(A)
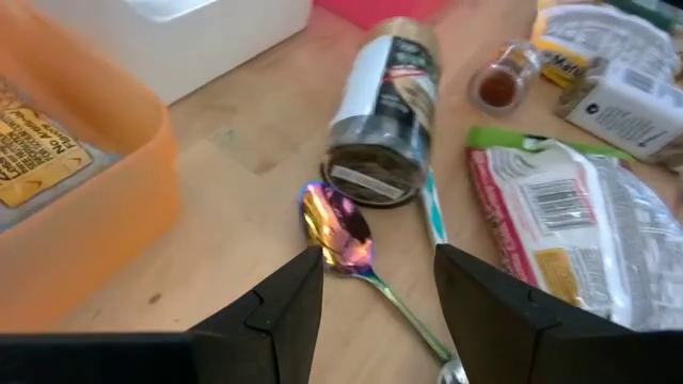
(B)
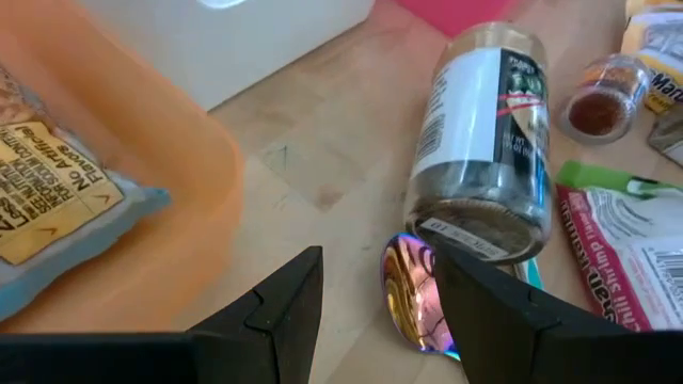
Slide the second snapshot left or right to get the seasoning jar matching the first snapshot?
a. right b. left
b. left
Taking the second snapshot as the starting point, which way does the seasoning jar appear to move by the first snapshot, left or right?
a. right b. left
b. left
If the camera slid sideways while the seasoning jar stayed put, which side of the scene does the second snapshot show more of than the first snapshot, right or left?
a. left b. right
a. left
